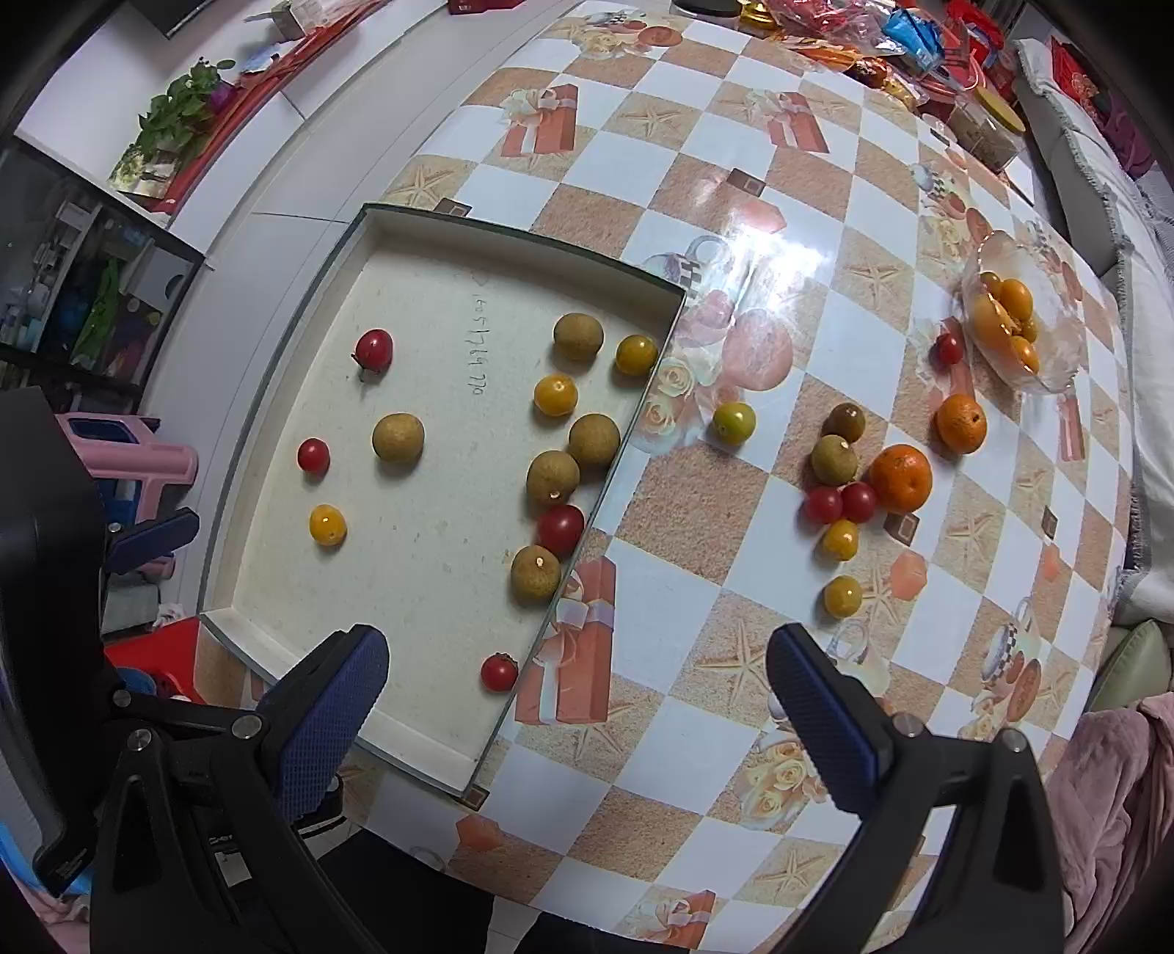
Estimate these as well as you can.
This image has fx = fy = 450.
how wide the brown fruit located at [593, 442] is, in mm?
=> A grasp on the brown fruit located at [593, 442] requires a jaw opening of about 25 millimetres.
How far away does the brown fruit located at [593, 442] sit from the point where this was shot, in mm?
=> Looking through the camera, the brown fruit located at [593, 442] is about 211 millimetres away.
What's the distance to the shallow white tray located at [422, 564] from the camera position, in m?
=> The range from the camera to the shallow white tray located at [422, 564] is 0.235 metres.
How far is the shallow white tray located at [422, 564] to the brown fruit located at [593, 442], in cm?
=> In the real scene, the shallow white tray located at [422, 564] and the brown fruit located at [593, 442] are separated by 11.4 centimetres, point to point.
